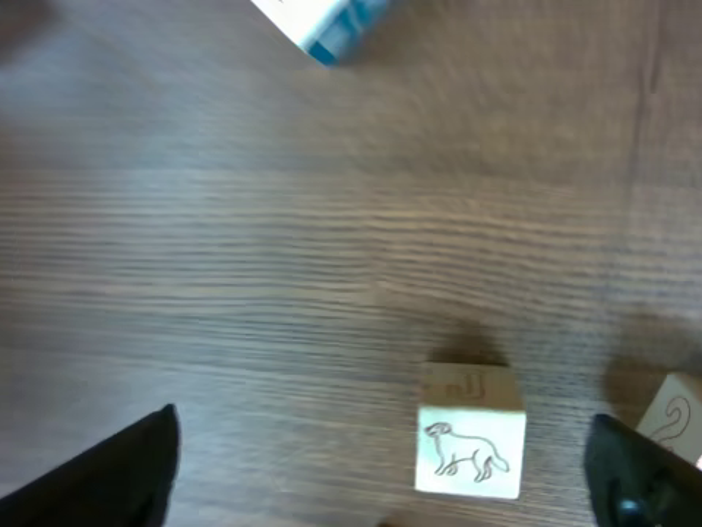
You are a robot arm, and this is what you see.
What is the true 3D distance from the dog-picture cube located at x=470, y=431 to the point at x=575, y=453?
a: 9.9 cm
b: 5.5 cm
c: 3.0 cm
b
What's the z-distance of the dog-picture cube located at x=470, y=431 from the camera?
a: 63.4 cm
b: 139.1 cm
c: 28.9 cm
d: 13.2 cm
d
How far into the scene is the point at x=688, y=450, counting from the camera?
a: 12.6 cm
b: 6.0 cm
a
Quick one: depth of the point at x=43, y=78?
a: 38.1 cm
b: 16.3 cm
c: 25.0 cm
b
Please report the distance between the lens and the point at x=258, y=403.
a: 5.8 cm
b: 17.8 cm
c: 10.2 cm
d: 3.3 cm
b
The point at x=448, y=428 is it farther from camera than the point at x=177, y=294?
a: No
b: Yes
a
